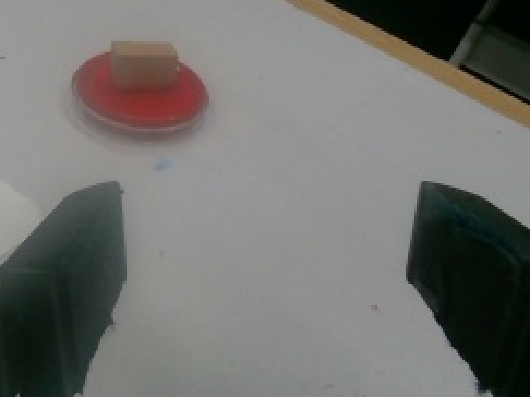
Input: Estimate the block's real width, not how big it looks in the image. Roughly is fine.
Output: Maybe 1 inch.
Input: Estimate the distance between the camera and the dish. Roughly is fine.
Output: 11 inches or so.
